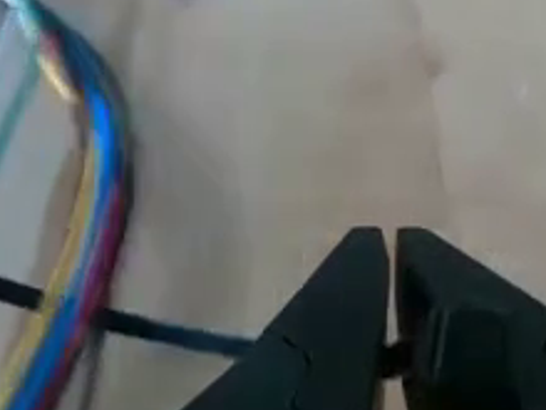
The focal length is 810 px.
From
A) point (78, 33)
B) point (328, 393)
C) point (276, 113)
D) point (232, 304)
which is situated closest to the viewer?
point (328, 393)

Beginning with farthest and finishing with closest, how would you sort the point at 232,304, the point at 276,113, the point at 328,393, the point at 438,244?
the point at 276,113
the point at 232,304
the point at 438,244
the point at 328,393

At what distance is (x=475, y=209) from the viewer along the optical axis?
19.9cm

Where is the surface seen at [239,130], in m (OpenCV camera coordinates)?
(-0.009, -0.021, 0.222)

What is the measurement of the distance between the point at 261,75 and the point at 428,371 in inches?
6.39

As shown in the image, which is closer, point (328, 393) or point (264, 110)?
point (328, 393)

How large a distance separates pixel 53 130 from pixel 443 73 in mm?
113

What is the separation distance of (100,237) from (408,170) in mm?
79

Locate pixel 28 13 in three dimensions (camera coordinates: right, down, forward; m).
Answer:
(-0.081, -0.063, 0.264)

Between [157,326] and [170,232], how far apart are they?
0.027 meters

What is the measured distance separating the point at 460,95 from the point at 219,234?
8.1 cm

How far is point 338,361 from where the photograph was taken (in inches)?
2.71

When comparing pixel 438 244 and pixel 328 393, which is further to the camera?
pixel 438 244

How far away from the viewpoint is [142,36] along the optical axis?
25.3 cm

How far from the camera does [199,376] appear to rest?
0.173 meters

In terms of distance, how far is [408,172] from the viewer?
208 millimetres

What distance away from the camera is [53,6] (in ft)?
0.873

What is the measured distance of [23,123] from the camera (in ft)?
0.752

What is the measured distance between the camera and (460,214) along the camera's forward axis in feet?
0.648

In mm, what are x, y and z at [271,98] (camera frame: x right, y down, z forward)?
(0, -31, 230)

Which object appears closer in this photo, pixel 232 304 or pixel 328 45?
pixel 232 304

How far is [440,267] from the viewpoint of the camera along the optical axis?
9.1 cm

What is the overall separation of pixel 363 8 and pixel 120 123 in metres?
0.088
